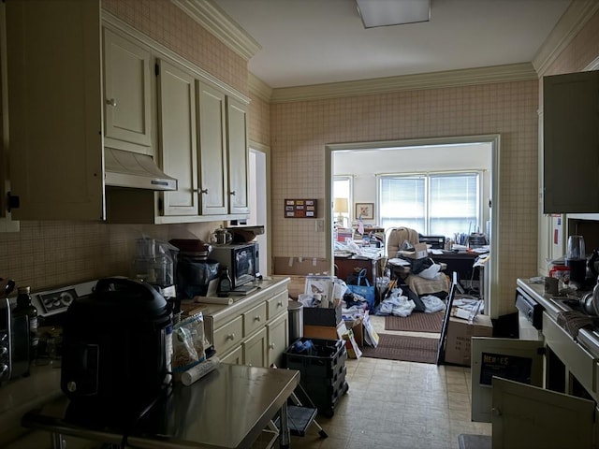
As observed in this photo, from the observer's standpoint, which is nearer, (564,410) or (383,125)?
(564,410)

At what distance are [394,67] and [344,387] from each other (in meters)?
2.81

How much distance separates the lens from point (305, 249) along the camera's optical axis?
4.45 meters

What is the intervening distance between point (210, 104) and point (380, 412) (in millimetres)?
2407

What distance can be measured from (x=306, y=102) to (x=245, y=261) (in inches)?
86.7

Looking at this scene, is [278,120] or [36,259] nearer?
[36,259]

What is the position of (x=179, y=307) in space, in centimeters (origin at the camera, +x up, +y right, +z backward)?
(-41, -60, -207)

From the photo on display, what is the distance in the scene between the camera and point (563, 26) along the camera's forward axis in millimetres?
2898

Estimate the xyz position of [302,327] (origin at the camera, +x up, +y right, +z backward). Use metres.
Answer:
(-0.88, 0.03, -3.57)

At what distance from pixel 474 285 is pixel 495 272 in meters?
2.99

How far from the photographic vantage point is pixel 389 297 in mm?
5863

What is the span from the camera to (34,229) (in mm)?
1830

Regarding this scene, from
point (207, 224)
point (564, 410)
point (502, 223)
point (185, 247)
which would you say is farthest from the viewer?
point (502, 223)

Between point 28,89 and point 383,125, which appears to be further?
point 383,125

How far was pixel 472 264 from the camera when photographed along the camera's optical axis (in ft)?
22.2

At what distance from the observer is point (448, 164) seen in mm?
8078

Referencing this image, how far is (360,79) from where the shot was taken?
4.14 m

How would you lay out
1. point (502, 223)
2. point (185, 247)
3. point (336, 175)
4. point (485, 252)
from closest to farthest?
point (185, 247) → point (502, 223) → point (485, 252) → point (336, 175)

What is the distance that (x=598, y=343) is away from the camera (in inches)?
65.4

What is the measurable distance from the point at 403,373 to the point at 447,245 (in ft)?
13.3

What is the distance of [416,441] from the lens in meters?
2.58

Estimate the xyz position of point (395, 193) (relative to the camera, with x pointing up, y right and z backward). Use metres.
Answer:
(0.64, 1.95, -8.48)

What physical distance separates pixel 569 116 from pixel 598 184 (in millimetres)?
416
